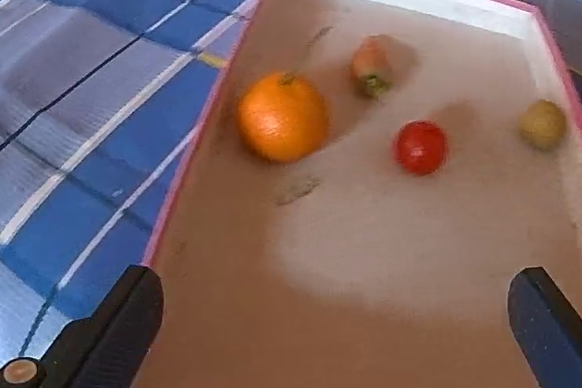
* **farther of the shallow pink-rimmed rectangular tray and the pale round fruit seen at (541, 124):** the pale round fruit
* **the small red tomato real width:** 23 mm
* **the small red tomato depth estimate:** 210 mm
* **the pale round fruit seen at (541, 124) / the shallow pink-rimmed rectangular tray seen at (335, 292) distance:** 146 mm
